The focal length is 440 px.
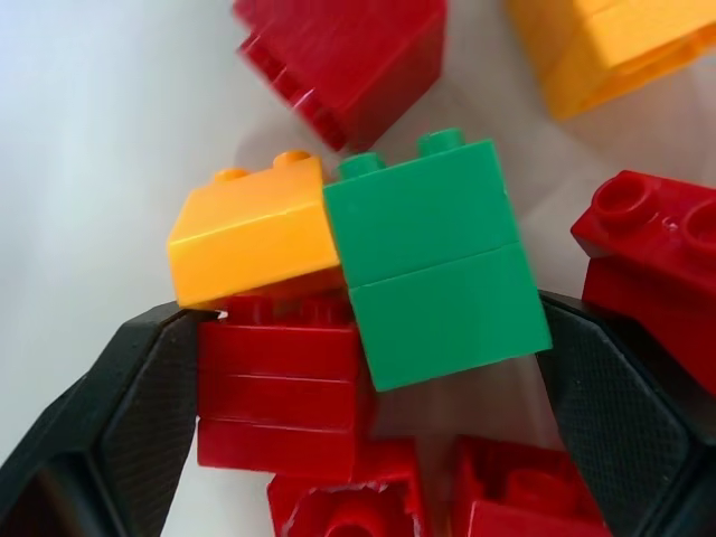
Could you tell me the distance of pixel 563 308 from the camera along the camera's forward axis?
7.9cm

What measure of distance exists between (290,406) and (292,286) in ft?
0.073

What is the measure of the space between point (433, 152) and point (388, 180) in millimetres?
11

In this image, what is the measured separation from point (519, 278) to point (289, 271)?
41 millimetres

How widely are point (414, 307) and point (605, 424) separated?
35 millimetres

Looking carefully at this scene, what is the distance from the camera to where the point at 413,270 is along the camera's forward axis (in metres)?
0.077

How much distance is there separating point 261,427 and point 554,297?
0.061 m

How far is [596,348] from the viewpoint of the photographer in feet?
0.230

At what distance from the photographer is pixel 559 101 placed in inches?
3.76

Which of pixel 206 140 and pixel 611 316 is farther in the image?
pixel 206 140

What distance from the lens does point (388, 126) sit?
106 mm

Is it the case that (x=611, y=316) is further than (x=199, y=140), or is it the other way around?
(x=199, y=140)

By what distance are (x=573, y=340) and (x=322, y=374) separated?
0.045 m

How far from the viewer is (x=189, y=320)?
8.1 cm

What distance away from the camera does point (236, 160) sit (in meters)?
0.113

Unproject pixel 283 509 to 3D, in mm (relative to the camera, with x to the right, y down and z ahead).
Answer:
(-14, 50, 91)

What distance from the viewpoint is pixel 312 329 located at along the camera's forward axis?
0.265 feet

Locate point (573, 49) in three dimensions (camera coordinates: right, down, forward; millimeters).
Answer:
(42, -41, 82)

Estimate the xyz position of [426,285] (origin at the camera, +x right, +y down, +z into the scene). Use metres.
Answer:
(0.013, 0.003, 0.076)

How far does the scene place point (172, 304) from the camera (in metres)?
0.088
